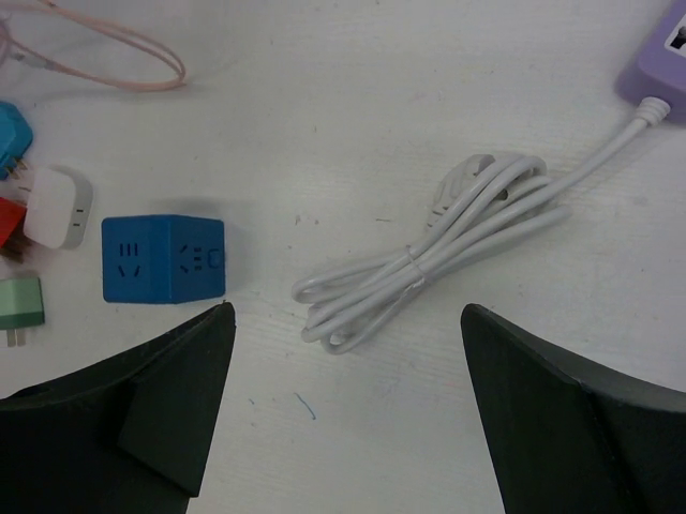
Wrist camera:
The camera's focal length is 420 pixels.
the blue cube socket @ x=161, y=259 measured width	0.056 m
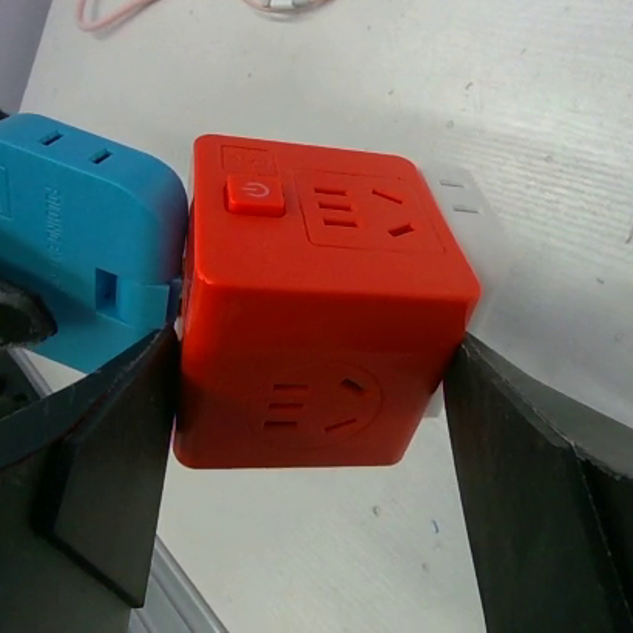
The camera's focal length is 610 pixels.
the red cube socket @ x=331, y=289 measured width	0.057 m
